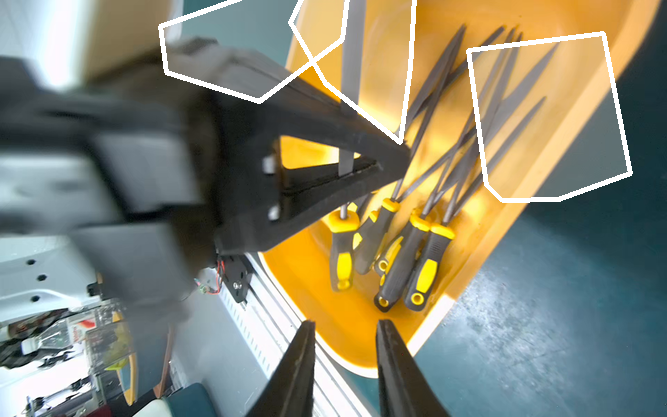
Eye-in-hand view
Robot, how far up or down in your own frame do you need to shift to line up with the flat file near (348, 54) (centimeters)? up: 9.5
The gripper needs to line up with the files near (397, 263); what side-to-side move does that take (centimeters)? right: 4.8
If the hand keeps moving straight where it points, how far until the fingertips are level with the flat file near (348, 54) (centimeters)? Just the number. 2.9
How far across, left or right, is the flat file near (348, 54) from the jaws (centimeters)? right: 0.4
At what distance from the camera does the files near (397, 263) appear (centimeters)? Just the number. 18.0
